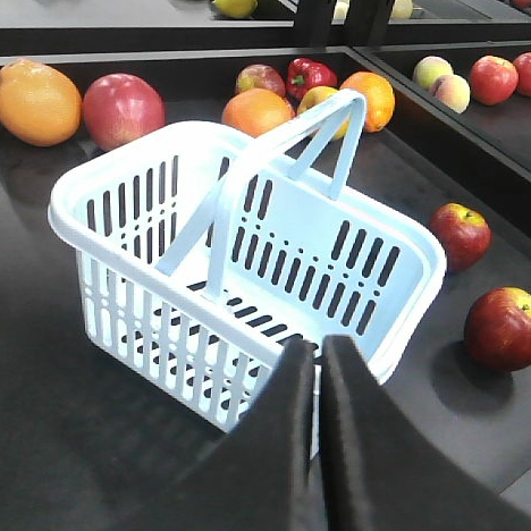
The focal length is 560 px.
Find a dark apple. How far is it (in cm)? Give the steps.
Pixel: (508, 326)
Edges: (489, 367), (527, 291)
Size in pixels = √((527 - 489)² + (367 - 291)²) = 85 px
Physical size ≈ 8.2 cm
Distance = focal length · physical size / size in pixels = 560 · 8.2 / 85 = 54.0 cm
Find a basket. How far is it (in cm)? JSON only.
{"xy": [221, 250], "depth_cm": 31.9}
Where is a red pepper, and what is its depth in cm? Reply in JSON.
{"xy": [306, 74], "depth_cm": 88.6}
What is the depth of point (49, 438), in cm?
40.4
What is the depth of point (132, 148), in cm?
44.9
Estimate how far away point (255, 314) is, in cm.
54.2
